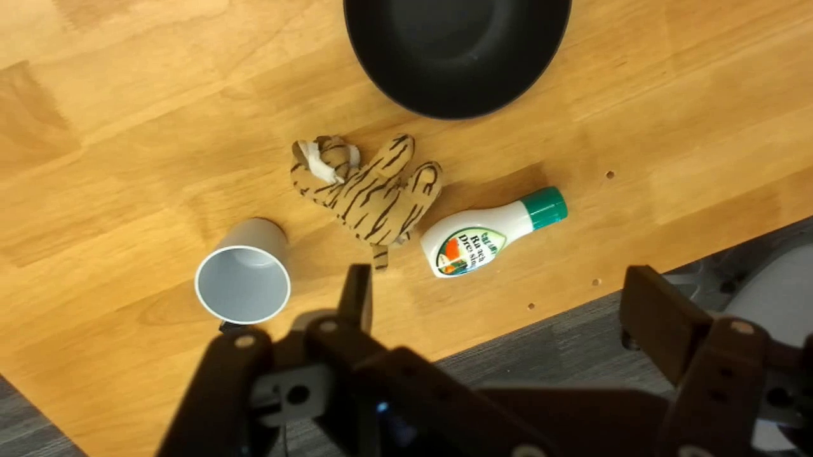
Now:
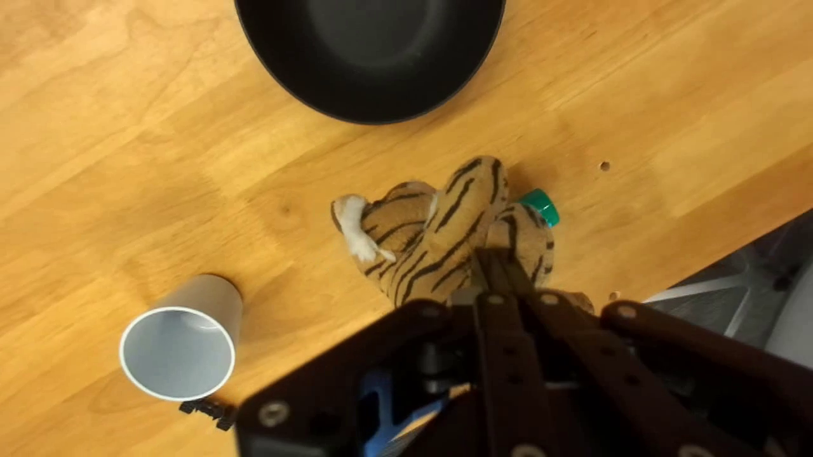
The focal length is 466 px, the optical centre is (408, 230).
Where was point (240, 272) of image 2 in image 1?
[289, 220]
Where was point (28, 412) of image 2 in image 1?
[82, 316]
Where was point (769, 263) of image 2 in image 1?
[719, 266]
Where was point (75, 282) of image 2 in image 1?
[144, 210]
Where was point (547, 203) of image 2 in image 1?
[560, 199]
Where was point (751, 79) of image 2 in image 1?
[741, 120]
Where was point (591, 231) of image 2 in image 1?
[587, 227]
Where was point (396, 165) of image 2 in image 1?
[438, 149]
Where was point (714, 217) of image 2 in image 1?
[688, 229]
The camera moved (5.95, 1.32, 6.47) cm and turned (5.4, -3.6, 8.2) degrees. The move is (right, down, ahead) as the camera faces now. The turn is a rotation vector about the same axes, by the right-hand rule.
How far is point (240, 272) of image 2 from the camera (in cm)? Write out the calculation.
In image 1: (289, 220)
Lens distortion: small
With the camera's turn undone = (289, 220) rotated by (-5.4, 3.6, -8.2) degrees = (322, 279)
Parallax in x = 322 - 240 = 82 px
Pixels from centre = 322 - 408 = -86 px
Depth = (focal length × move right - pixels from centre × move ahead) / parallax = (466 × 5.95 - (-86) × 6.47) / 82 = (2772.7 - (-556.42)) / 82 = 3329.12 / 82 = 40.6 cm
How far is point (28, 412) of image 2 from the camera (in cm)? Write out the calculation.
In image 1: (82, 316)
Lens distortion: small
With the camera's turn undone = (82, 316) rotated by (-5.4, 3.6, -8.2) degrees = (134, 401)
Parallax in x = 134 - 28 = 106 px
Pixels from centre = 134 - 408 = -274 px
Depth = (focal length × move right - pixels from centre × move ahead) / parallax = (466 × 5.95 - (-274) × 6.47) / 106 = (2772.7 - (-1772.78)) / 106 = 4545.48 / 106 = 42.9 cm
